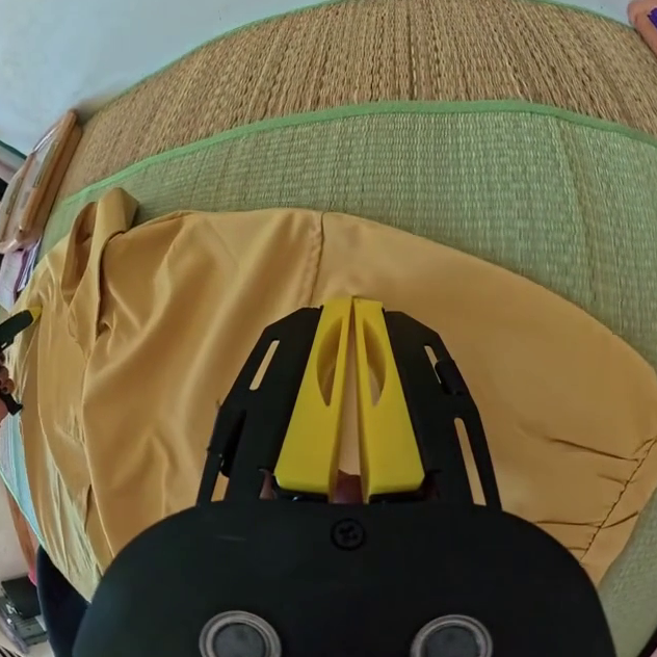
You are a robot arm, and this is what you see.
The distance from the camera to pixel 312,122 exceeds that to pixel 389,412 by 12.6 centimeters.
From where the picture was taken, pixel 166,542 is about 4.4 centimeters away.
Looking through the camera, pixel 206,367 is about 19.1 centimeters away.
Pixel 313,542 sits 4.6 centimeters from the camera.
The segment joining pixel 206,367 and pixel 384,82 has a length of 26.4 centimeters.
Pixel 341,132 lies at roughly 19.1 centimeters from the camera.
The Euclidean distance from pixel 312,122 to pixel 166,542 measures 26.3 centimeters.
